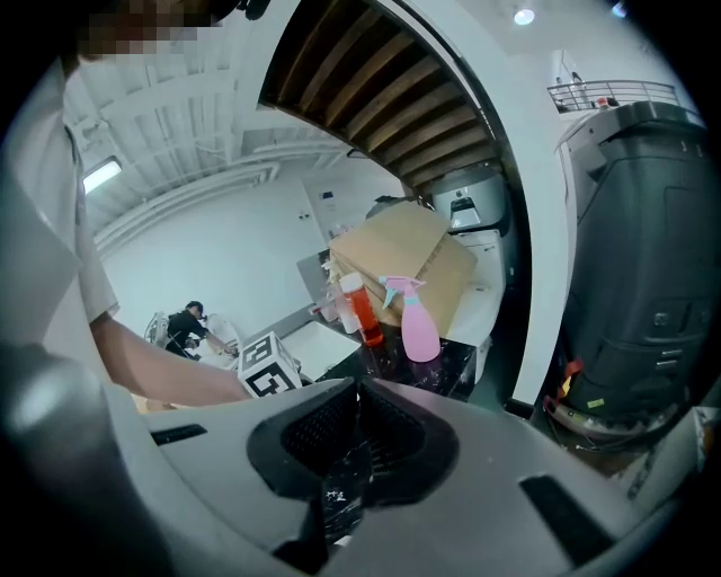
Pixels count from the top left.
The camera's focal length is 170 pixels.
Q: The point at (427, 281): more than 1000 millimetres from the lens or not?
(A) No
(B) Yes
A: (A)
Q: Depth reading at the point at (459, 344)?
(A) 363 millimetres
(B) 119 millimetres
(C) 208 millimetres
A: (A)
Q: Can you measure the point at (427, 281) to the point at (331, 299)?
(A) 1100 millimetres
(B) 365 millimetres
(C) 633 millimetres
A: (B)
